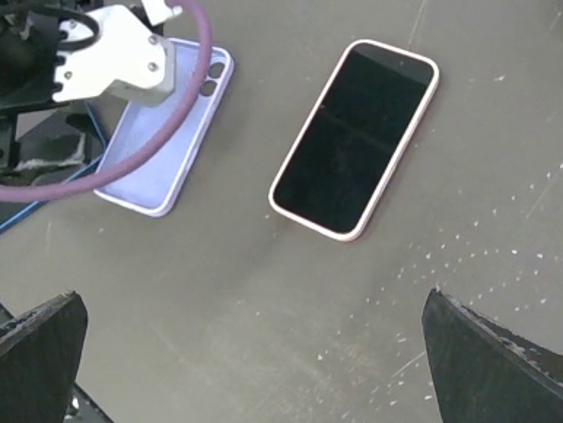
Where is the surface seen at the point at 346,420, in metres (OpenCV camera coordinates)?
(0.043, 0.139, 0.377)

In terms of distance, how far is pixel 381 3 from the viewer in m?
0.466

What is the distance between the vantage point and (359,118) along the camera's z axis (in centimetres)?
43.0

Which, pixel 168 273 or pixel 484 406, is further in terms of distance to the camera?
pixel 168 273

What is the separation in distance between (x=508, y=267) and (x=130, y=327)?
27.7cm

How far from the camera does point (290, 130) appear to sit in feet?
1.483

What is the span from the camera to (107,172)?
1.262ft

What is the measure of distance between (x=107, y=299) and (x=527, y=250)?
31.2 cm

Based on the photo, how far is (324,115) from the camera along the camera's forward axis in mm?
438

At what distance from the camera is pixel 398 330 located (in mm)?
386

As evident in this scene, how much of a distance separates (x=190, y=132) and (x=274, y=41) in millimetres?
103

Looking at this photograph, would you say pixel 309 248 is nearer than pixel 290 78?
Yes

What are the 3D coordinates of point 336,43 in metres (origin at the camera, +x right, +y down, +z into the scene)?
(0.044, -0.136, 0.465)

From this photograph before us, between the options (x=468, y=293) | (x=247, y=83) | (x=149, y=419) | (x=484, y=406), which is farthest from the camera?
(x=247, y=83)

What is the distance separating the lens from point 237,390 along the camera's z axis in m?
0.401

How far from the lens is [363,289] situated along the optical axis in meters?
0.400

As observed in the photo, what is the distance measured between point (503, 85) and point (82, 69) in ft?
0.963

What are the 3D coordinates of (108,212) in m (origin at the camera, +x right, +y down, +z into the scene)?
(-0.144, 0.001, 0.472)

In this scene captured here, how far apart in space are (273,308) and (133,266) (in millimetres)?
121

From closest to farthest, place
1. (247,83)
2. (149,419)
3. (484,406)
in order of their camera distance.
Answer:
(484,406), (149,419), (247,83)

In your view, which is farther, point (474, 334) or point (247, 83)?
point (247, 83)

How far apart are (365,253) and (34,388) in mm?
314

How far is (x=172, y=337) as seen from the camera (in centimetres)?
42.5
